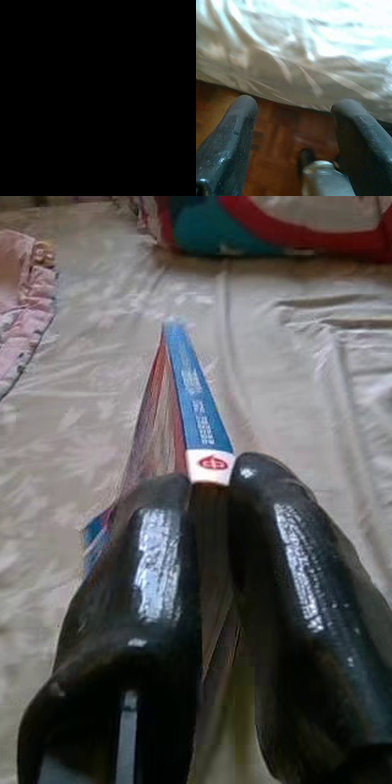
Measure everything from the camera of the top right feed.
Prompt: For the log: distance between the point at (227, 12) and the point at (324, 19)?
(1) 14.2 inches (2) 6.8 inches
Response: (2) 6.8 inches

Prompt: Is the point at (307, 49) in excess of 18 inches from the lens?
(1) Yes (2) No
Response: (2) No

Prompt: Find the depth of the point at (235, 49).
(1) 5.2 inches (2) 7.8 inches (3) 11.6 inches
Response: (3) 11.6 inches

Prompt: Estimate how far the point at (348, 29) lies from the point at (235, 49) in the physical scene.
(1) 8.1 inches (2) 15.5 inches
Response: (1) 8.1 inches

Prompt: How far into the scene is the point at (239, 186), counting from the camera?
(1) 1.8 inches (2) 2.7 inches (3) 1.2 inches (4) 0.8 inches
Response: (2) 2.7 inches

